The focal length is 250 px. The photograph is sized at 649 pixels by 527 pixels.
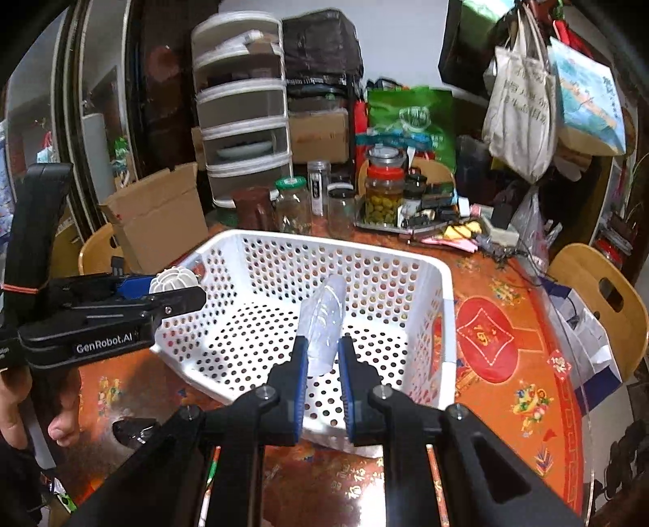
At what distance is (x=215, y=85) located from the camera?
1.539ft

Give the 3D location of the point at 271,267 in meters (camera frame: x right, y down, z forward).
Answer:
(-0.073, -0.016, 0.358)

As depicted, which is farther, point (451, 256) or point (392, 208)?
point (392, 208)

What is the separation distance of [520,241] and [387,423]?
0.75m

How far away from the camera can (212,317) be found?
0.34 meters

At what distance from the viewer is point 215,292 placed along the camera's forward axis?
1.114 feet

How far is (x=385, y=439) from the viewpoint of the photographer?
0.06 meters

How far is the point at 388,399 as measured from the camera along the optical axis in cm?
7.1

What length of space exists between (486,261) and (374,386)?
1.728 feet

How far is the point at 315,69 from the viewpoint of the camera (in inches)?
28.41

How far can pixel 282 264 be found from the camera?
13.67 inches

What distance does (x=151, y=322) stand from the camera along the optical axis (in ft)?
0.36

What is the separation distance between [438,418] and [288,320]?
0.30 meters

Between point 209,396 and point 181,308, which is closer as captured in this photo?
point 181,308

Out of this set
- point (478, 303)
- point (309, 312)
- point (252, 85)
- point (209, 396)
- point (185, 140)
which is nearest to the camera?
point (309, 312)

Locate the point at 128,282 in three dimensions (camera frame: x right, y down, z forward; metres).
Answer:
(-0.160, 0.003, 0.162)

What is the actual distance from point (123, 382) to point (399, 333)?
0.42 m
